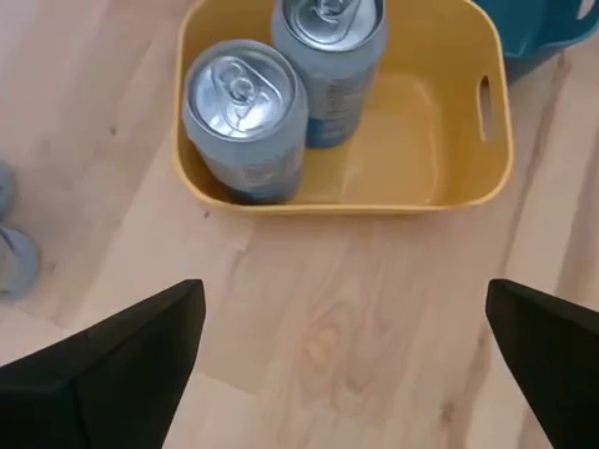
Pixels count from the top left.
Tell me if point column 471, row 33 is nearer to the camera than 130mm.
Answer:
no
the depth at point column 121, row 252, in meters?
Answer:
0.306m
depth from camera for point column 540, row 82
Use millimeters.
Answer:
340mm
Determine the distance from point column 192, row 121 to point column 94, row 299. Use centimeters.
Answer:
17.5cm
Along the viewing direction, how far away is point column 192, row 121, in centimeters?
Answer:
19.8cm
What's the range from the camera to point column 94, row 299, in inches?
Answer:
11.8in
